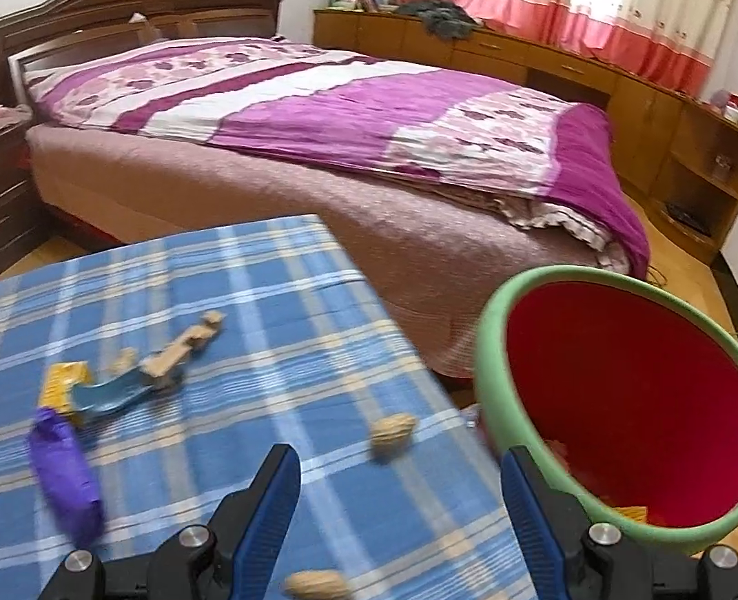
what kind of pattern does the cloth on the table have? a plaid check
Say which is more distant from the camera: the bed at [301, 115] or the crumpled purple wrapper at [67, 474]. the bed
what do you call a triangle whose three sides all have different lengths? a scalene triangle
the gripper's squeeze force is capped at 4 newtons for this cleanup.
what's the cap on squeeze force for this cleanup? 4 newtons
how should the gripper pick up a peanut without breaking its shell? close slowly with a light squeeze
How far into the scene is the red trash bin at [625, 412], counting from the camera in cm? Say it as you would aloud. thirty-seven centimetres
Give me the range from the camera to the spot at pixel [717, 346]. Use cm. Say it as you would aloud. twenty-seven centimetres
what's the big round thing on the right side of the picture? it's an open bin with a green rim and a red inside.
